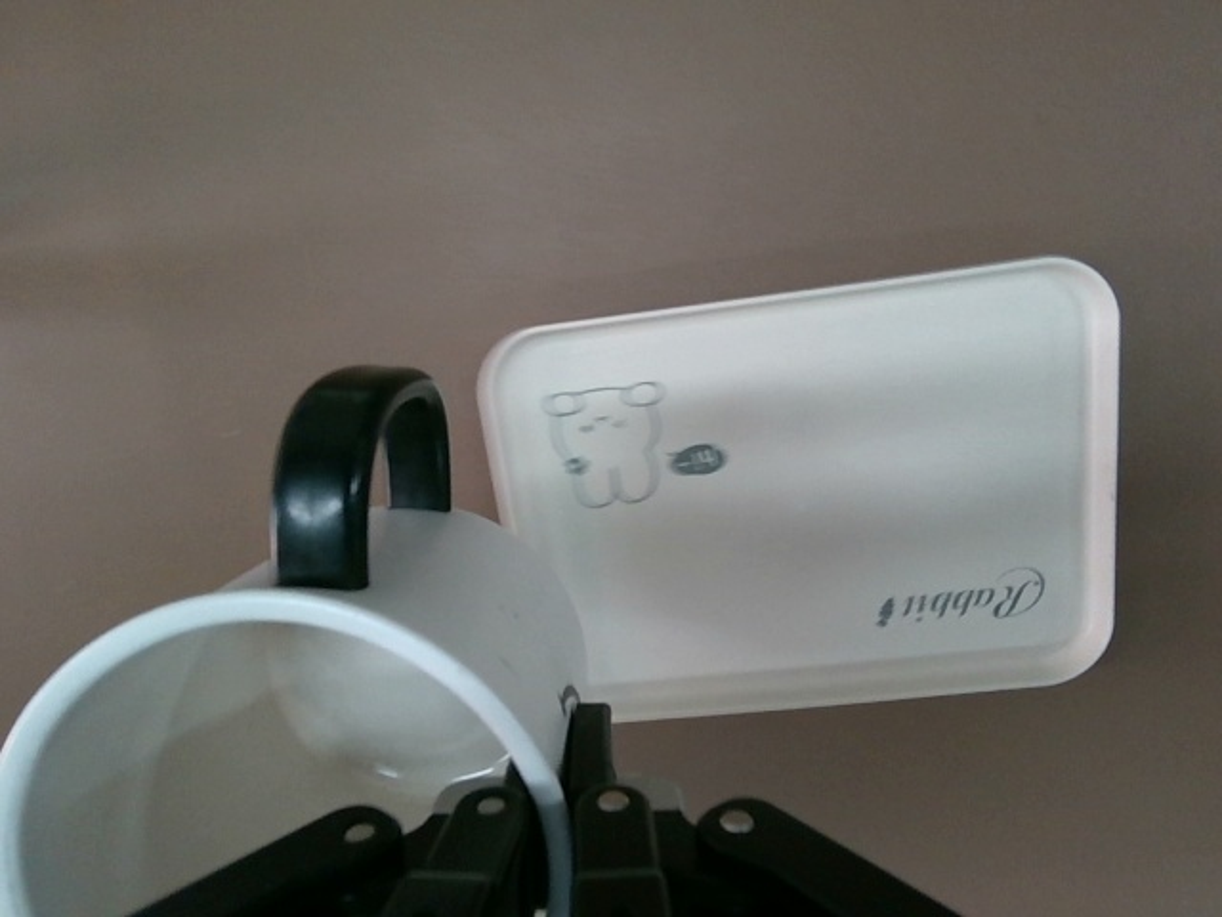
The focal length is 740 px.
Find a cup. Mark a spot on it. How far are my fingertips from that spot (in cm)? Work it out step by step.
Where the fingertips would meet: at (570, 746), depth: about 16.4 cm
Cup: at (392, 686), depth: about 20.0 cm
Ahead = object depth - fingertip depth = 20.0 - 16.4 = 3.6 cm
Right of the fingertips: about -5.1 cm
Down from the fingertips: about -0.2 cm
Straight-line distance = sqrt(ahead^2 + right^2 + down^2) = sqrt(3.6^2 + (-5.1)^2 + (-0.2)^2) = 6.2 cm
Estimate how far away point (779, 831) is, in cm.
10.7
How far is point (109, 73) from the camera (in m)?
0.360
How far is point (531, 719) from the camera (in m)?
0.132
